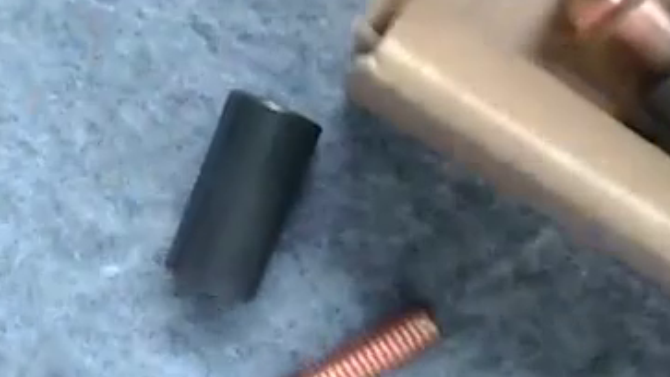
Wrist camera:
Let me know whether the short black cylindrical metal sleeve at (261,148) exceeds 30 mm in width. No.
